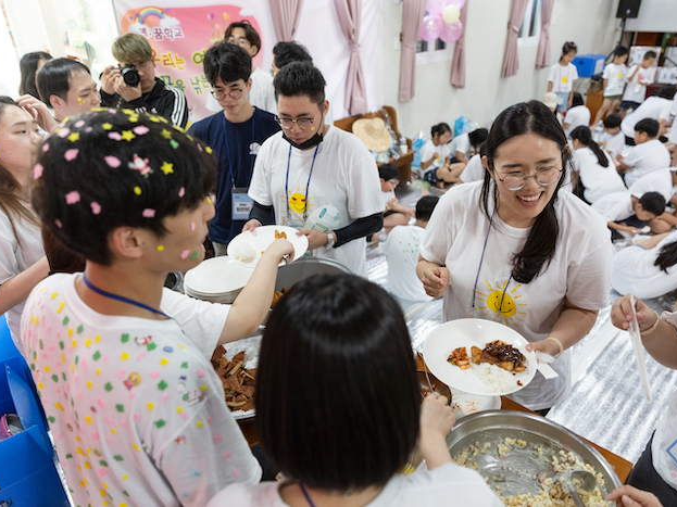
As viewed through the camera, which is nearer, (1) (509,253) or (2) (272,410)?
(2) (272,410)

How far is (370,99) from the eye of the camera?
5.89 metres

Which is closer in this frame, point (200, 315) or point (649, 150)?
point (200, 315)

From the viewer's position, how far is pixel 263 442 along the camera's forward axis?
0.70 meters

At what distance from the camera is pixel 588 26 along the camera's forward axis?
9970 millimetres

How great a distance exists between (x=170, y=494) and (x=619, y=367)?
306 centimetres

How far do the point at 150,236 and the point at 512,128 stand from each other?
108 centimetres

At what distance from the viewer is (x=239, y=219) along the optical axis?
2654 mm

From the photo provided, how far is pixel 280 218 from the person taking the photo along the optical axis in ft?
7.54

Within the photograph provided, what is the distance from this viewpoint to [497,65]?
7923 mm

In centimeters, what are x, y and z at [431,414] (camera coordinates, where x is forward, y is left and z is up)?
(100, -22, -37)

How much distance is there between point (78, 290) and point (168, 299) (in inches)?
11.7

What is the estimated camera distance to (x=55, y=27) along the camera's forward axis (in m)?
3.63

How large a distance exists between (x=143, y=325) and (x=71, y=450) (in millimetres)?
374

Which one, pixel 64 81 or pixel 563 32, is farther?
pixel 563 32

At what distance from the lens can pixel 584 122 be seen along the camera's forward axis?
713cm

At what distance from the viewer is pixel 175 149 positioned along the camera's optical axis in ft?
2.43

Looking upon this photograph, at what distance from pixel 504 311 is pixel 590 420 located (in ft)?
5.05

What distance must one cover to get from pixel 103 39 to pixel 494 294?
3.91 m

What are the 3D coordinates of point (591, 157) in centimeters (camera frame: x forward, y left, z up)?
(477, -285, 108)

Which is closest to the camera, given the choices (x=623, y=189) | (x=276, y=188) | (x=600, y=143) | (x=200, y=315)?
(x=200, y=315)

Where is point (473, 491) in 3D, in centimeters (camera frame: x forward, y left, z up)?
(70, -22, -39)

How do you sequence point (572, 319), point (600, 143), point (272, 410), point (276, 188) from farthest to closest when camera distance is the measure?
point (600, 143)
point (276, 188)
point (572, 319)
point (272, 410)
